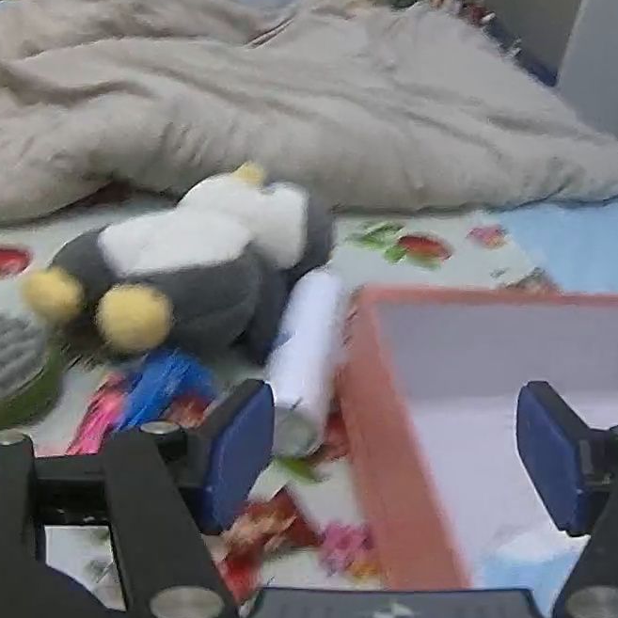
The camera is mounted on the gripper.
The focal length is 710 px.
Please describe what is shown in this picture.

A robotic gripper with blue pads is held over a floral-patterned sheet on which lie a grey and white plush toy, a white cylindrical object, some colourful items and an open box, with a rumpled beige blanket behind them.

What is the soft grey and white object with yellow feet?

A plush penguin toy

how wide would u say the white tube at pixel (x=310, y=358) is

About 2.2 inches.

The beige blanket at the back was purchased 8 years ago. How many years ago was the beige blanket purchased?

8 years ago

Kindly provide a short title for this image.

Gripper Above a Patterned Bedsheet

